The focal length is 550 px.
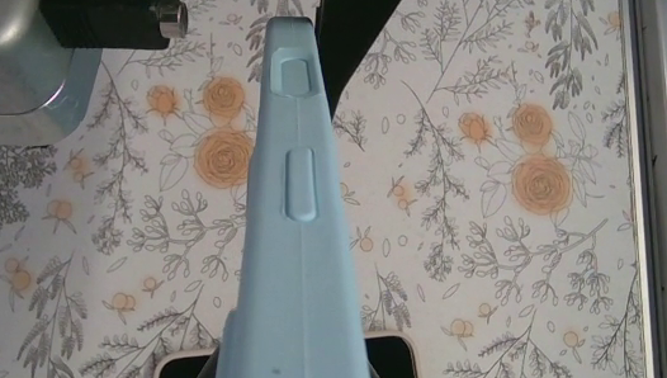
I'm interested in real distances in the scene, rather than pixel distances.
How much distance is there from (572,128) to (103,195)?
1.008 feet

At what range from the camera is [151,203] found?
1.081 ft

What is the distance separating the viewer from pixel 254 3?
36.5cm

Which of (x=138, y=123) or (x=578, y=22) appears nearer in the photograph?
(x=138, y=123)

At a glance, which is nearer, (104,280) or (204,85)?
(104,280)

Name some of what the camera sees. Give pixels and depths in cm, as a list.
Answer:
- blue case [294, 288]: 6.4 cm

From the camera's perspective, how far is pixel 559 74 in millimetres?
386

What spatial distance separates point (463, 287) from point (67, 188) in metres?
0.251

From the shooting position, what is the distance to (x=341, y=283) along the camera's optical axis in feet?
0.212

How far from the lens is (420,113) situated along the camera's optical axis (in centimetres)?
36.6

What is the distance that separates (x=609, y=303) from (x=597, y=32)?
0.184 m

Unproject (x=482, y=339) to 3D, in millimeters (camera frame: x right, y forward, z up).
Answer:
(88, 344, -90)

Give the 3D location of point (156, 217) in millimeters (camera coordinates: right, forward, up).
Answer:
(-109, 328, -17)

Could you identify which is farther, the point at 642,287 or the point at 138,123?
the point at 642,287

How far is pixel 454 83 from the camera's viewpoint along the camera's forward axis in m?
0.374

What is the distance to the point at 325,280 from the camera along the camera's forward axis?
0.212 ft

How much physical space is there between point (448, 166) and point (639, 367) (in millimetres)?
166

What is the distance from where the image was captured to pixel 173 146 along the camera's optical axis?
0.338m
